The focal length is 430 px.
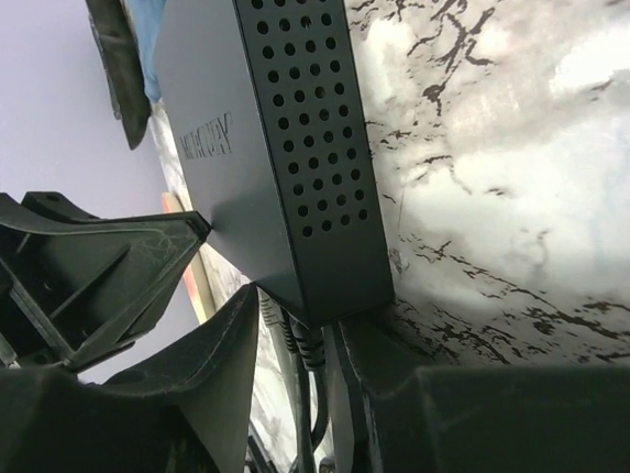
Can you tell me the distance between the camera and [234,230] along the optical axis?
14.8cm

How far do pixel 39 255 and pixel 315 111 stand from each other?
0.18 meters

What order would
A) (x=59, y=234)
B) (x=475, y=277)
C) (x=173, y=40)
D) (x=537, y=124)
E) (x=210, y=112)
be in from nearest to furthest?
1. (x=537, y=124)
2. (x=475, y=277)
3. (x=210, y=112)
4. (x=173, y=40)
5. (x=59, y=234)

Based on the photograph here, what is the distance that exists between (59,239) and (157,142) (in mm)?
434

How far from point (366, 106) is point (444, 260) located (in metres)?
0.04

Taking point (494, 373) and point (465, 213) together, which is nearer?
point (494, 373)

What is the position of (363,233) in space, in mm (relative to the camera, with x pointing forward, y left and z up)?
(105, -12, 1)

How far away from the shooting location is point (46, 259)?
209 mm

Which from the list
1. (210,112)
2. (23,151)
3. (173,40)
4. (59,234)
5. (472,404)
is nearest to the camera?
(472,404)

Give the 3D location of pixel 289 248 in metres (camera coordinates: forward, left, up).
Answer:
(0.099, 0.006, -0.003)

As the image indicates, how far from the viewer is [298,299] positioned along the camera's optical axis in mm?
104

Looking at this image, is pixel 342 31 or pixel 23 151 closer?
pixel 342 31

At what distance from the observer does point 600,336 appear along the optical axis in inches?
2.44

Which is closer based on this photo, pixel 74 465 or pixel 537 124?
pixel 74 465

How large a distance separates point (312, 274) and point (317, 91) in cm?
4.2

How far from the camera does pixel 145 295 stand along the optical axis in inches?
7.74

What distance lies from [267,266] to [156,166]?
1.995ft

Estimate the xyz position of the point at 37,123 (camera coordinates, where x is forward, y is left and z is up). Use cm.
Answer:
(61.0, 39.9, 16.2)

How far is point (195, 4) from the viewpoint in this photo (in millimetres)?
113

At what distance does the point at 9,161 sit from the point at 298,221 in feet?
2.20

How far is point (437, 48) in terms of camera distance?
75 mm

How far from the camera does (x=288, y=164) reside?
0.313 feet

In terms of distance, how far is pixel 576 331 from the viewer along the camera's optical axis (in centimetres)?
6.5
